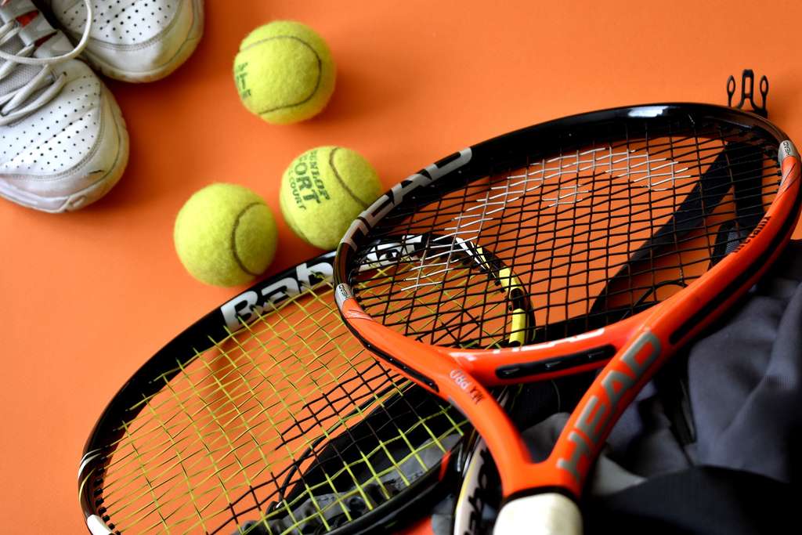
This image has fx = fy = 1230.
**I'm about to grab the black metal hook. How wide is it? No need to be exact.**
3 cm

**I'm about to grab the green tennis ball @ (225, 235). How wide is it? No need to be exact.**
7 cm

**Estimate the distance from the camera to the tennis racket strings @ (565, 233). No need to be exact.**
73 cm

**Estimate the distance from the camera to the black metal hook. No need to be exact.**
75 cm

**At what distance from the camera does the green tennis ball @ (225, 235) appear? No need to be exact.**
77 cm

